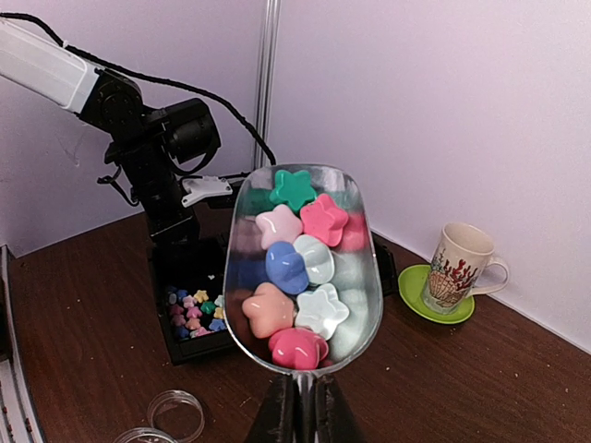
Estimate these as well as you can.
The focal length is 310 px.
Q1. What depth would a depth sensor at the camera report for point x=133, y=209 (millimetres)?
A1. around 678 millimeters

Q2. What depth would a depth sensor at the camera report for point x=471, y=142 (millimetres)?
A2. around 509 millimeters

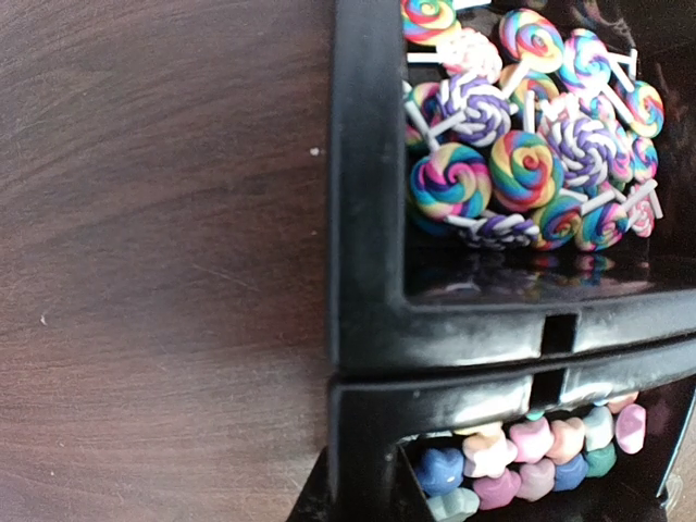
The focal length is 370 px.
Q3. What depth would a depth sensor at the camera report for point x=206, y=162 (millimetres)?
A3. around 114 millimeters

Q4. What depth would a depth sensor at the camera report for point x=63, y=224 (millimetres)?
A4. around 109 millimeters

